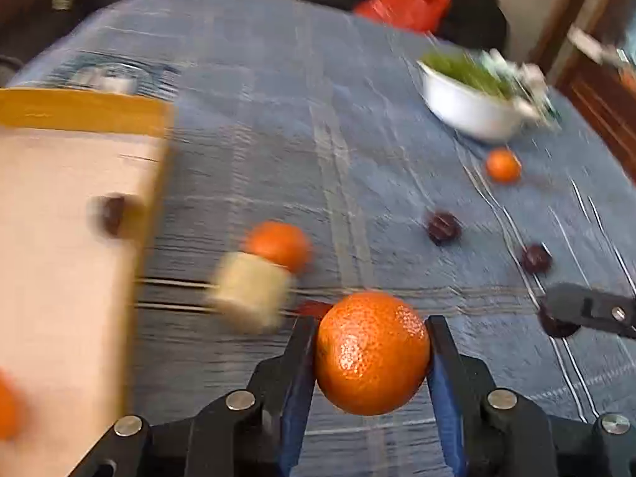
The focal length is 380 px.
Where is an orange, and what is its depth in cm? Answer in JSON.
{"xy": [274, 241], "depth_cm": 20.7}
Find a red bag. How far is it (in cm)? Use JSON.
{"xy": [412, 0], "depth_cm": 99.8}
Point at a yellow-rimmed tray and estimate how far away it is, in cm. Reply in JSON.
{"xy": [50, 306], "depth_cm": 15.1}
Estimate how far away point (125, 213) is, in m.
0.19
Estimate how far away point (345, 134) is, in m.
0.35
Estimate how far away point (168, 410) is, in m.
0.15
